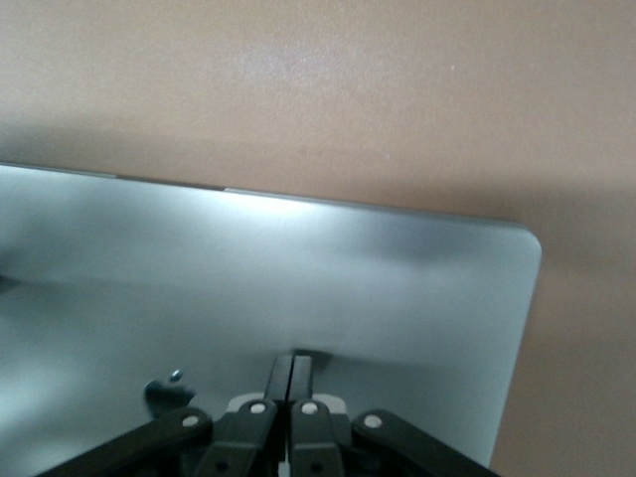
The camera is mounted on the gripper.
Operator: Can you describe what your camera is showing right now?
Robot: I see my black gripper fingers over a silver laptop with a rounded corner, resting on a plain tan surface.
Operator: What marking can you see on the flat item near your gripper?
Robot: A dark, shiny apple logo
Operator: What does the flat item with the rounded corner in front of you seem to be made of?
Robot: It seems to be made of metal.
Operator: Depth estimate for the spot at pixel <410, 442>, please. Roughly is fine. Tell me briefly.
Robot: The spot at pixel <410, 442> has a depth from the camera of 10 cm.
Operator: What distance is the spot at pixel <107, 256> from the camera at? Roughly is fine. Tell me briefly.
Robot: From the lens, the spot at pixel <107, 256> is about 18 cm away.
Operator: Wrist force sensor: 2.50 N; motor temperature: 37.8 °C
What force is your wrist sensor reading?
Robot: 2.50 N
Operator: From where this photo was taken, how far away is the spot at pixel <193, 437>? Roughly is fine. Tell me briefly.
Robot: Looking through the camera, the spot at pixel <193, 437> is about 10 cm away.
